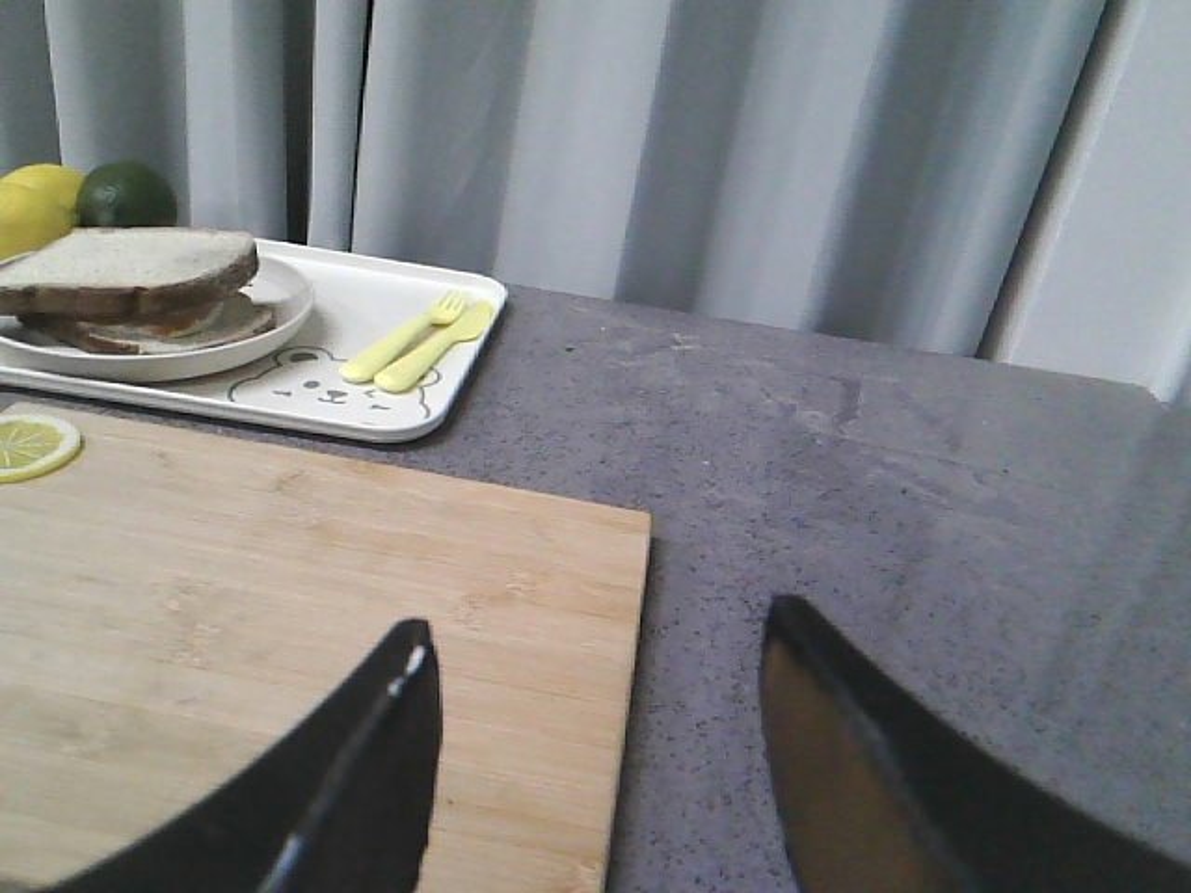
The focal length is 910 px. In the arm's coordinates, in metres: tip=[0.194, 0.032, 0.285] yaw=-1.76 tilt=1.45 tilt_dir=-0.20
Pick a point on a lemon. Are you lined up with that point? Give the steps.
Lemon: at (40, 441)
Spot straight below the gripper: below the image
Offset right in the image ≈ -0.250 m
Offset up in the image ≈ 0.290 m
Image right, in the arm's axes = (cos(yaw), sin(yaw)) = (cos(-1.76), sin(-1.76)) = (-0.188, -0.982)
Image up, in the arm's axes = (-sin(yaw), cos(yaw)) = (0.982, -0.188)
Move = offset right × image right + offset up × image up = -0.250 × (-0.188, -0.982) + 0.290 × (0.982, -0.188) = (0.332, 0.191) m
Target = tip + move = (0.194, 0.032) + (0.332, 0.191) = (0.526, 0.223) m
Distance to move = √(0.332² + 0.191²) = 0.383 m
Lined up (within 0.02 m)? 0.383 ≥ 0.02, so no
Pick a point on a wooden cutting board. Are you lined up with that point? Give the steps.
Wooden cutting board: at (196, 581)
Spot straight below the gripper: below the image
Offset right in the image ≈ -0.148 m
Offset up in the image ≈ 0.208 m
Image right, in the arm's axes = (cos(yaw), sin(yaw)) = (cos(-1.76), sin(-1.76)) = (-0.188, -0.982)
Image up, in the arm's axes = (-sin(yaw), cos(yaw)) = (0.982, -0.188)
Move = offset right × image right + offset up × image up = -0.148 × (-0.188, -0.982) + 0.208 × (0.982, -0.188) = (0.232, 0.106) m
Target = tip + move = (0.194, 0.032) + (0.232, 0.106) = (0.426, 0.138) m
Distance to move = √(0.232² + 0.106²) = 0.255 m
Lined up (within 0.02 m)? 0.255 ≥ 0.02, so no
